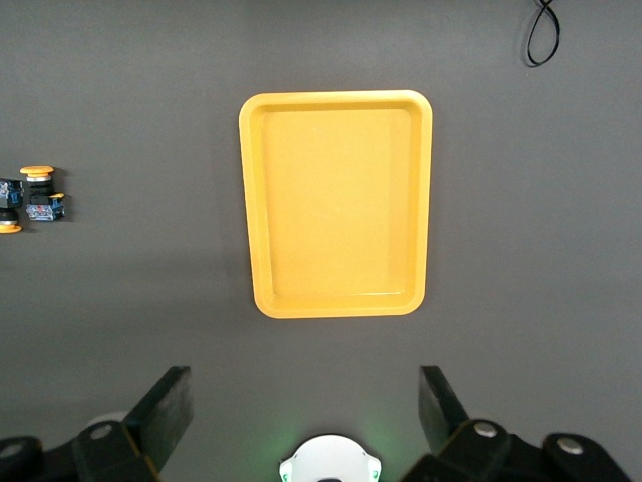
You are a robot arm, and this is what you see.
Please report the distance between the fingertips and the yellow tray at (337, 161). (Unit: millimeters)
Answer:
~445 millimeters
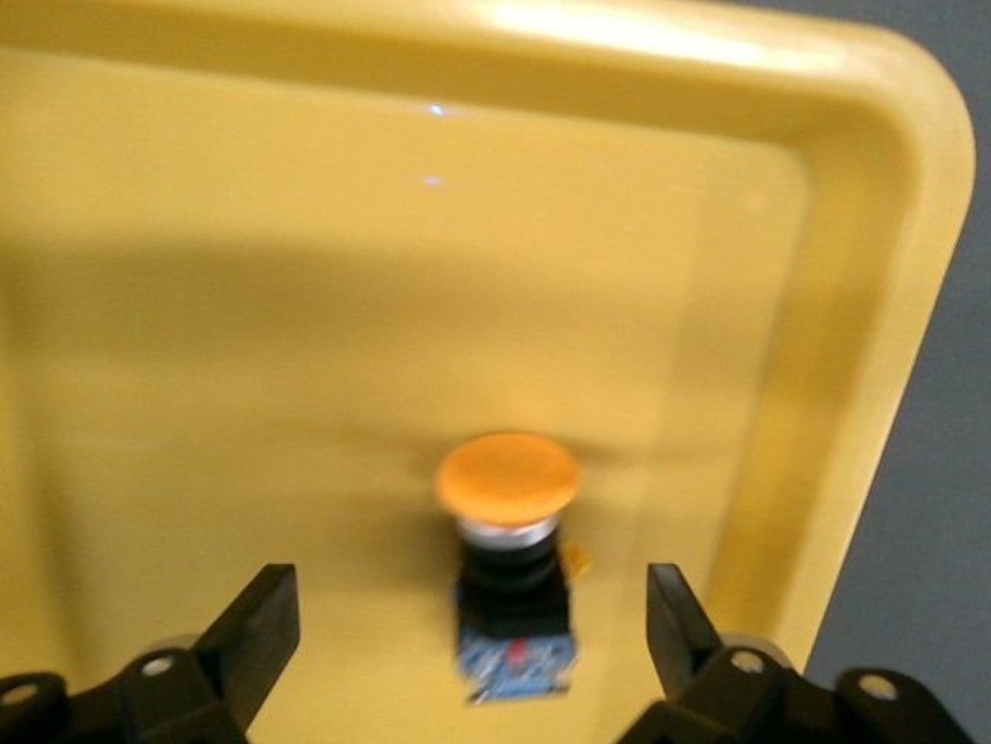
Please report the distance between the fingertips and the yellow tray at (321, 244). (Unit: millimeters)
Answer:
~101 millimeters
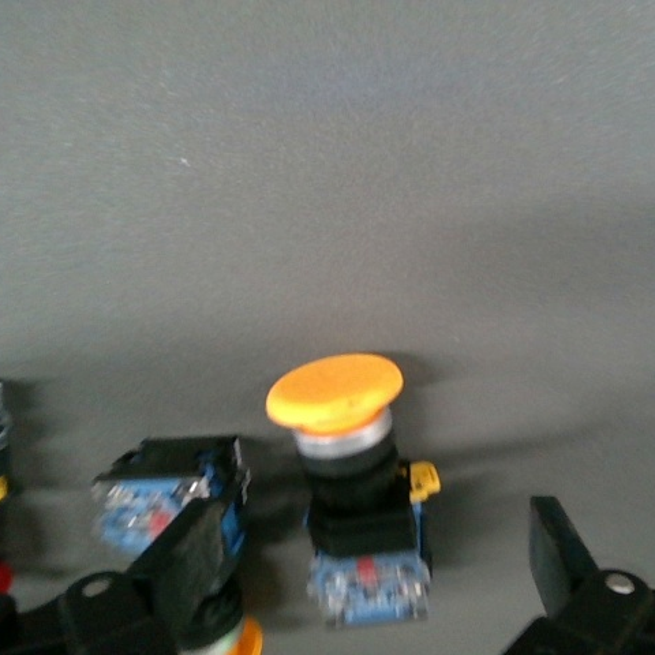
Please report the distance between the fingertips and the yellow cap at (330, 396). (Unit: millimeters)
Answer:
~47 millimeters
